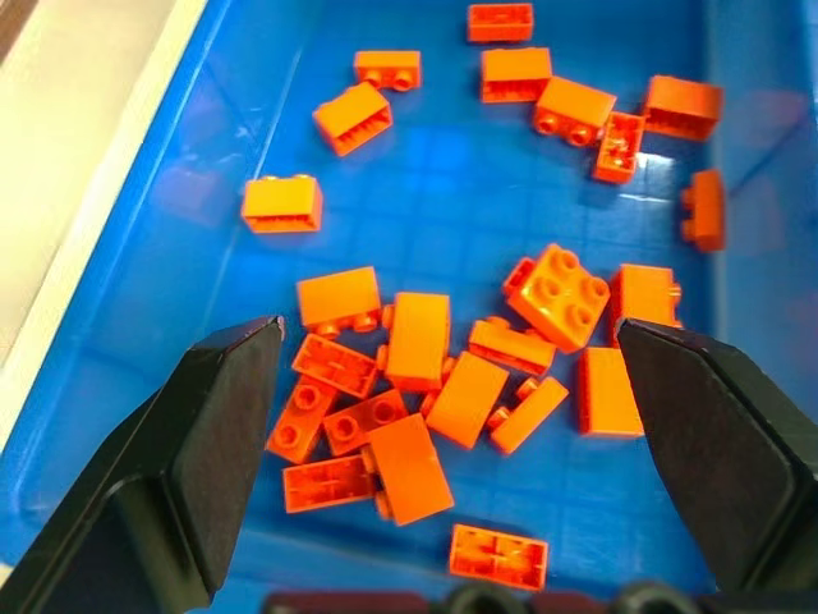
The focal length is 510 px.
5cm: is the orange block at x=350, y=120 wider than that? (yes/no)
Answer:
No.
